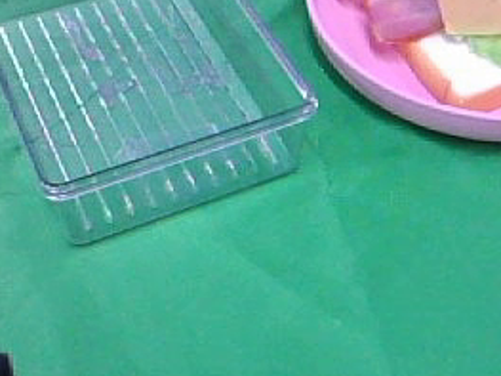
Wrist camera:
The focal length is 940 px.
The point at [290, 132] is 1.4 in above the tabletop.
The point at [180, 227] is 0.0 in above the tabletop.
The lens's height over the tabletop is 14.2 in.
